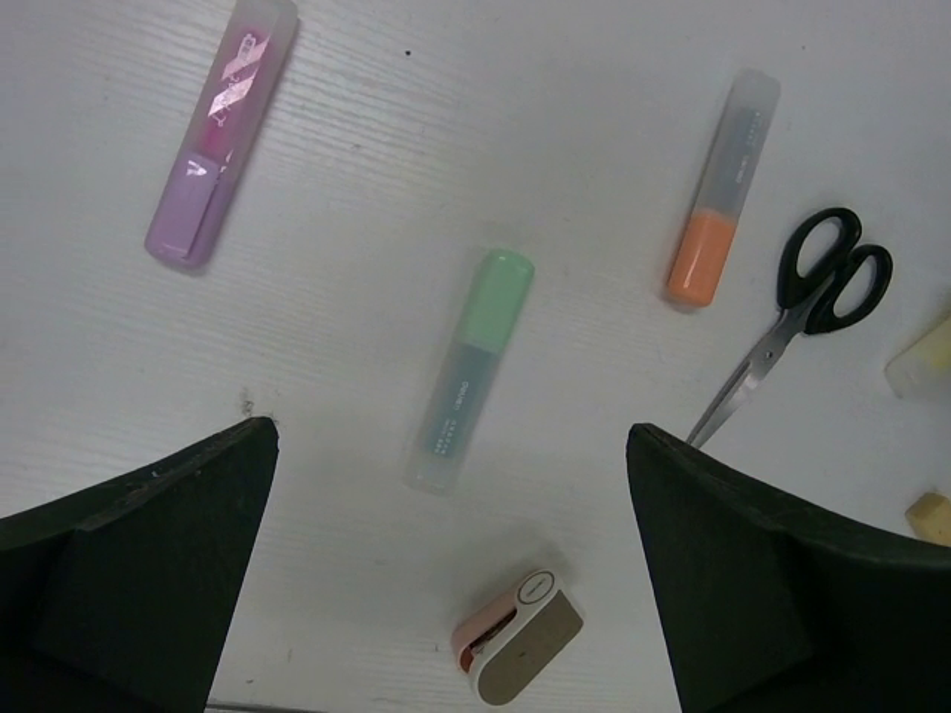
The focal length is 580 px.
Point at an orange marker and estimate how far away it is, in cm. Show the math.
Pixel: (721, 193)
Edges: (685, 305), (760, 72)
Apparent size = √((760 − 685)² + (305 − 72)²) = 245 px
Actual size ≈ 12.2 cm
Depth = focal length × actual size / apparent size = 580 × 12.2 / 245 = 28.9 cm
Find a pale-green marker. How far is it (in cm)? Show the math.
Pixel: (471, 369)
Edges: (426, 486), (512, 253)
Apparent size = √((512 − 426)² + (486 − 253)²) = 248 px
Actual size ≈ 11.5 cm
Depth = focal length × actual size / apparent size = 580 × 11.5 / 248 = 26.9 cm
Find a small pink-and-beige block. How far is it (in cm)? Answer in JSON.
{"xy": [517, 636], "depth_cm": 26.4}
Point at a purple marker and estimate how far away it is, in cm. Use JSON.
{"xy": [219, 134], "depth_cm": 23.0}
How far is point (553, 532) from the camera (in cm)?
30.0
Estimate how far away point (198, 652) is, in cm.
10.9
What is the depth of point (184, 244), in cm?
23.2
